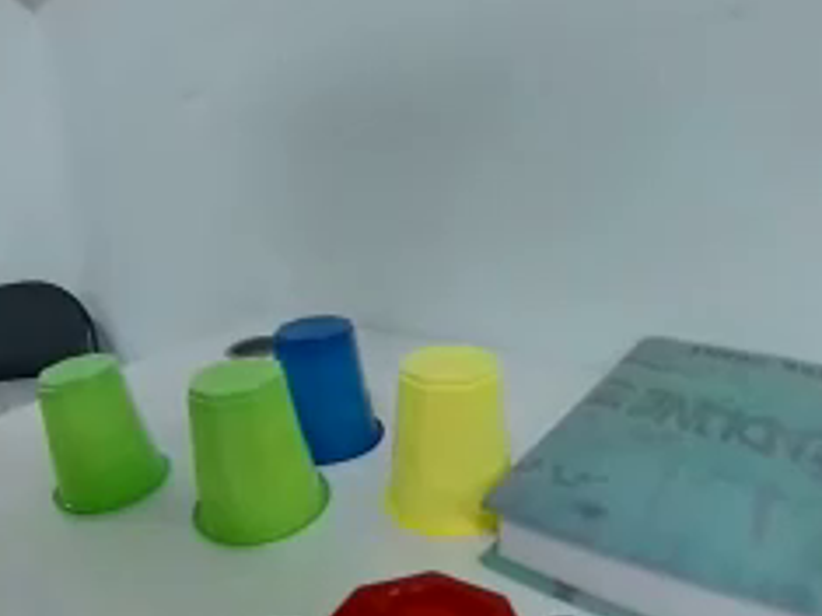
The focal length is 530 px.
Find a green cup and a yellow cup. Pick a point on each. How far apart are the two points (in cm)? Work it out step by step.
Green cup: pixel (264, 488), depth ≈ 24.2 cm
Yellow cup: pixel (449, 439), depth ≈ 23.6 cm
Difference across the image ≈ 9.0 cm
Depth difference = 24.2 - 23.6 = 0.6 cm
Total distance = sqrt(difference across the image^2 + depth difference^2) = sqrt(9.0^2 + 0.6^2) = 9.0 cm
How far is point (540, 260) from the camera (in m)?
0.42
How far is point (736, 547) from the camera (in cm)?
17.5
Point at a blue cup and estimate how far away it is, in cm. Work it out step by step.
Position in the image: (316, 351)
Edge pixels: (307, 320), (352, 456)
Apparent span = sqrt((352 - 307)^2 + (456 - 320)^2) = 143 px
Physical span ≈ 8.5 cm
Depth = focal length * physical span / apparent span = 530 * 8.5 / 143 = 31.5 cm
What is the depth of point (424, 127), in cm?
44.1
